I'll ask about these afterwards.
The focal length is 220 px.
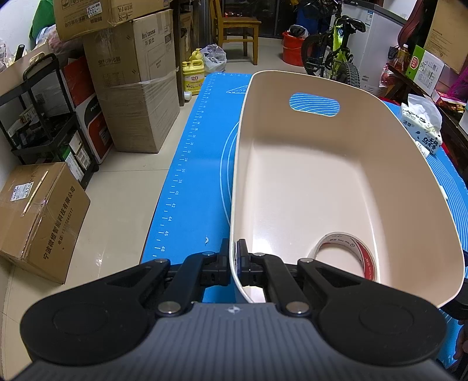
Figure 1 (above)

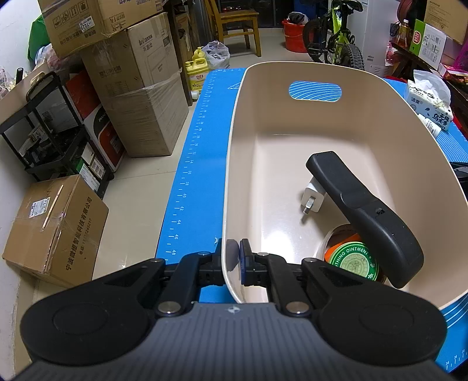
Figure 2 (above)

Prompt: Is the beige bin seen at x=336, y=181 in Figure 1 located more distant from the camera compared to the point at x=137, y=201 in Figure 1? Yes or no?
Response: No.

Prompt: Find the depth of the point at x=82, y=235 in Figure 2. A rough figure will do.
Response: ~65 centimeters.

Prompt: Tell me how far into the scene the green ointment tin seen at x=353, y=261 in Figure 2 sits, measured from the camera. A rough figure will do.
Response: ~16 centimeters.

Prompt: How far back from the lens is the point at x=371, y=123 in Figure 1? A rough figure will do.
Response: ~27 centimeters.

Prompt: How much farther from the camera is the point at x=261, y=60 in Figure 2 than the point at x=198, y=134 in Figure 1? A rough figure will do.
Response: 128 centimeters.

